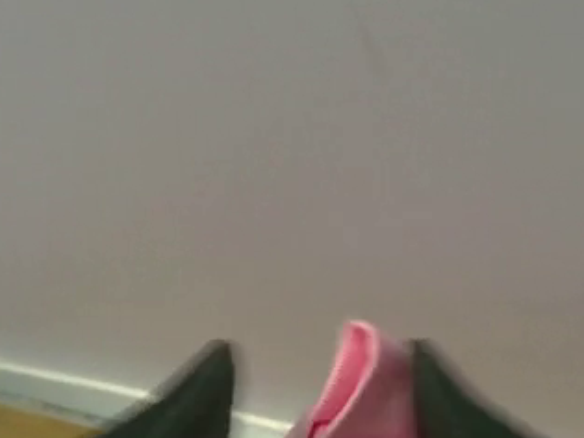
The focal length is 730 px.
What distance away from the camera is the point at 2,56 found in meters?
0.32

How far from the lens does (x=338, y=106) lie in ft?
0.84

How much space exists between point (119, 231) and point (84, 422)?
0.29 meters

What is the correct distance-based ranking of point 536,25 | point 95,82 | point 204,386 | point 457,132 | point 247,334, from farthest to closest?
point 247,334
point 95,82
point 457,132
point 536,25
point 204,386

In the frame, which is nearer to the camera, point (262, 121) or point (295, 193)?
point (262, 121)

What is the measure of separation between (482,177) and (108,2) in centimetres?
14.4

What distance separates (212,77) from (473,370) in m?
0.20

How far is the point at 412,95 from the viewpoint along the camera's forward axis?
237 millimetres

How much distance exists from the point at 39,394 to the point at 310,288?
0.41m

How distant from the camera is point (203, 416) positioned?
12.9 cm

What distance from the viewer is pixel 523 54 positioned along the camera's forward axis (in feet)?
0.68

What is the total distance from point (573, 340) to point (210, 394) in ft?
0.73

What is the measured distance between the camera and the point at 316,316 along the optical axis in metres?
0.39

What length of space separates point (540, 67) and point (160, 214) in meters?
0.22

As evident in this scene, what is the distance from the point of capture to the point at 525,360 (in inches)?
13.30

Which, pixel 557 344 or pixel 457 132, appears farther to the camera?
pixel 557 344

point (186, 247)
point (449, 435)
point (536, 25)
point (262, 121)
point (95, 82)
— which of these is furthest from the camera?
point (186, 247)

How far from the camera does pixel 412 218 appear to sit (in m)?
0.29

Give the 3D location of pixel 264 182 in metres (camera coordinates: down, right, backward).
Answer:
(-0.015, -0.011, -0.311)

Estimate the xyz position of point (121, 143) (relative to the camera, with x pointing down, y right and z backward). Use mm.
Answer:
(-33, -75, -334)

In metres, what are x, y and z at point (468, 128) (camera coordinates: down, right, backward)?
(-0.029, 0.058, -0.238)

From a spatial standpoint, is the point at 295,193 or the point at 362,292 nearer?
the point at 295,193

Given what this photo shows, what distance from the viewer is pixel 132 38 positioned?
0.897 feet
